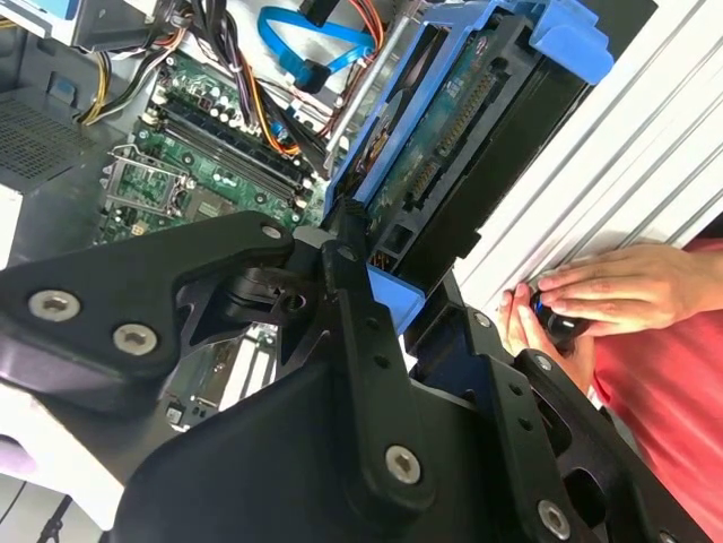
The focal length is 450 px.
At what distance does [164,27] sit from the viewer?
0.33 meters

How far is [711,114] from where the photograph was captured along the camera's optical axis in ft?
1.34

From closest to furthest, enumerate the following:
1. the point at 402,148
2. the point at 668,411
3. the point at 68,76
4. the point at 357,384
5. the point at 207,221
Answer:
the point at 357,384
the point at 207,221
the point at 402,148
the point at 68,76
the point at 668,411

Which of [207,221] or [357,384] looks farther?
[207,221]

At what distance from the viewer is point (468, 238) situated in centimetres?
11.6

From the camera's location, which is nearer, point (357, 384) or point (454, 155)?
point (357, 384)

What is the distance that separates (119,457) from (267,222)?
6.3cm

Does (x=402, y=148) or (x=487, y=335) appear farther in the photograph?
(x=402, y=148)

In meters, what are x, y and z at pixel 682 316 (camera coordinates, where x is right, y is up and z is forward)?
(0.316, -0.046, 0.433)

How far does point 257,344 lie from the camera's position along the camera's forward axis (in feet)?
1.72

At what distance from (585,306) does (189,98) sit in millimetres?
418

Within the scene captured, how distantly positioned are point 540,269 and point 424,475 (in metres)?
0.47

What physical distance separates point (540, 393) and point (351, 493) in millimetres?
67

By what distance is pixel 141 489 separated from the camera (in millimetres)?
52

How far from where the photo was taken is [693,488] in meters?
0.57

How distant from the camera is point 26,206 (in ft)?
0.98

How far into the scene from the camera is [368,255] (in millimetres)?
125

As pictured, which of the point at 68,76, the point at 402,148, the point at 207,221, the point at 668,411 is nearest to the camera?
the point at 207,221

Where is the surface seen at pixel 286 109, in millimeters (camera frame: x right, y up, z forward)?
(-58, 127, 355)

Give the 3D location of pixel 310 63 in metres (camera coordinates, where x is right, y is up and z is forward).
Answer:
(-0.023, 0.096, 0.210)

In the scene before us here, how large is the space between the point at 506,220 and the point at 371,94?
0.825ft

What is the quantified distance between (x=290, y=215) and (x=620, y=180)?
330 millimetres

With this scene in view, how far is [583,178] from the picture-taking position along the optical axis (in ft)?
1.45
